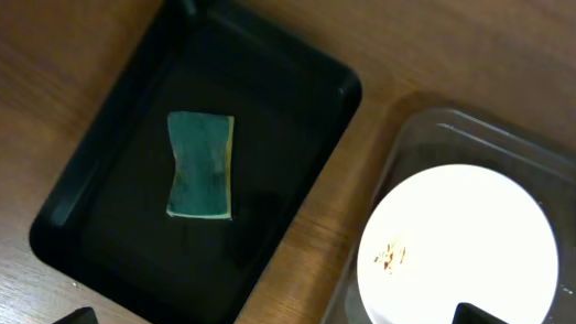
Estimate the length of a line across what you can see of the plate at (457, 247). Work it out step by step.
True size ~ 18.8 cm
Edge pixels: (363, 303), (547, 221)
Size in pixels = sqrt((547 - 363)**2 + (303 - 221)**2) = 201 px
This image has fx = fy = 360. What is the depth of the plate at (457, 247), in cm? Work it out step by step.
Distance from the camera = focal length * true size / size in pixels = 360 * 18.8 / 201 = 33.7 cm
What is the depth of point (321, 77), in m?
0.339
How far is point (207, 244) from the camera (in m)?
0.339
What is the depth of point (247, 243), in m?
0.340
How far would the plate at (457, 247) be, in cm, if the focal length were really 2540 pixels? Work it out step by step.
Distance from the camera = focal length * true size / size in pixels = 2540 * 18.8 / 201 = 237.6 cm
